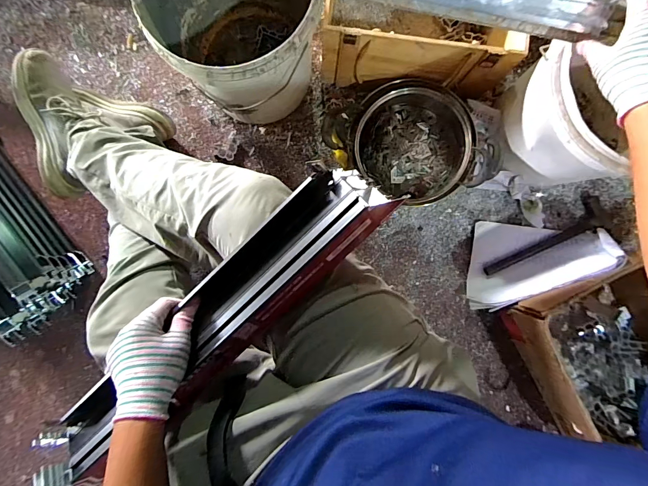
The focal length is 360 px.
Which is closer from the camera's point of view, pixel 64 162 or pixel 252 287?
pixel 252 287

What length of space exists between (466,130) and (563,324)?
0.51 m

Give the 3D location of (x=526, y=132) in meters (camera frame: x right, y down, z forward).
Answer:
(0.384, -0.212, 0.680)

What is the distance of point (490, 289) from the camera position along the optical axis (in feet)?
2.74

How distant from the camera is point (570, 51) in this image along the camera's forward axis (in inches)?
20.83

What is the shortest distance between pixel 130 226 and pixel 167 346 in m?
0.30

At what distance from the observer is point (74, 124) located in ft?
2.21

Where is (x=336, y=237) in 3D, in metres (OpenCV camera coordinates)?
(0.014, -0.007, 0.414)

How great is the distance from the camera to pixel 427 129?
0.82 metres

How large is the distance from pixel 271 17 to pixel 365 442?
2.828 ft

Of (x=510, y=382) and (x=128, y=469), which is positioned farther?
(x=510, y=382)

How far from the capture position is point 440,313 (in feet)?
2.81

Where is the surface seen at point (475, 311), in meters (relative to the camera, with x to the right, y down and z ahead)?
(0.357, 0.162, 0.855)

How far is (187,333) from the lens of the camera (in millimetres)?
441

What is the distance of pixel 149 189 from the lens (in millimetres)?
570

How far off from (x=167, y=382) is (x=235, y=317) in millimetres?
101

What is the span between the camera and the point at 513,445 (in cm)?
26.1

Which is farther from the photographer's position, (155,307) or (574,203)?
(574,203)

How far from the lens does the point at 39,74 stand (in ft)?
2.12

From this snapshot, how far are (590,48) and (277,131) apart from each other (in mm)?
599

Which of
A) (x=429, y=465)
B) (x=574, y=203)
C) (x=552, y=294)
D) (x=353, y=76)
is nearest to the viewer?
(x=429, y=465)

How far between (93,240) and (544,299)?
1.01 metres

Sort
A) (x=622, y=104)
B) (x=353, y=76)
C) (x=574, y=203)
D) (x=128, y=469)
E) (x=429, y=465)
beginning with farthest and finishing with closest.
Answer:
(x=574, y=203) > (x=353, y=76) > (x=622, y=104) > (x=128, y=469) > (x=429, y=465)
